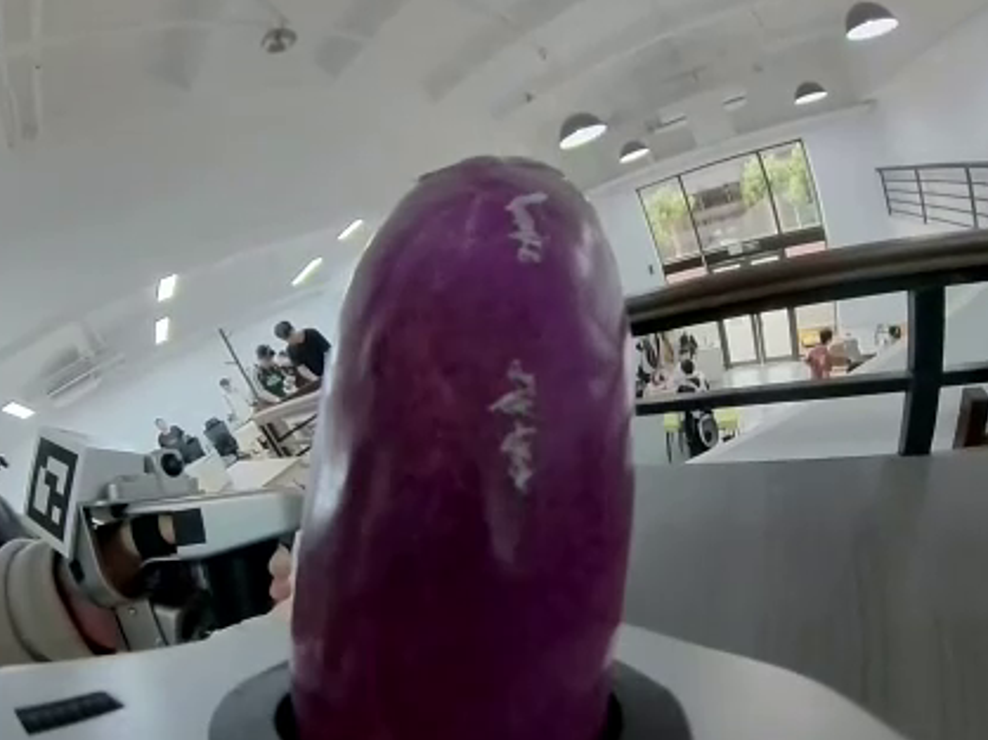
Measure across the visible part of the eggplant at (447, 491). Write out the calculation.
Physical size ~ 6.0 cm
Edges: (312, 477), (632, 511)
Size in the image = sqrt((632 - 312)**2 + (511 - 477)**2) = 322 px
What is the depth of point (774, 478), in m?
0.421
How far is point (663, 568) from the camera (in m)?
0.388
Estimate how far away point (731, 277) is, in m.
0.503
